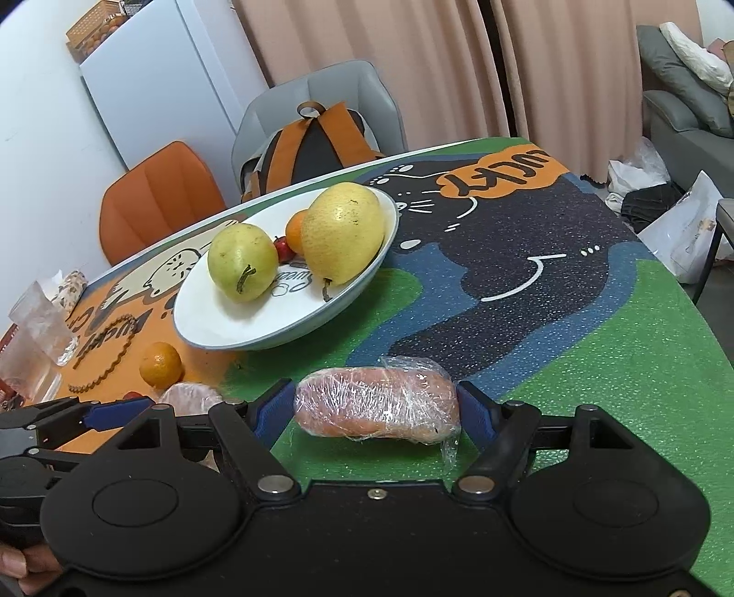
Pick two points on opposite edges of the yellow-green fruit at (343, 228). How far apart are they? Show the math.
Actual size ~ 7.3 cm
Opposite edges: (312, 271), (371, 192)
Size in the image = sqrt((371 - 312)**2 + (271 - 192)**2) = 99 px
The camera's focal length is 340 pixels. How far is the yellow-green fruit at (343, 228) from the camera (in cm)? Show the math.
Distance = focal length * actual size / size in the image = 340 * 7.3 / 99 = 25.1 cm
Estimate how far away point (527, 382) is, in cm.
16.6
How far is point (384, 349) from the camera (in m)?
0.214
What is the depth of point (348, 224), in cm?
23.1
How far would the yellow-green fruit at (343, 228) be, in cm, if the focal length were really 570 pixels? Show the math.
Distance = focal length * actual size / size in the image = 570 * 7.3 / 99 = 42.0 cm
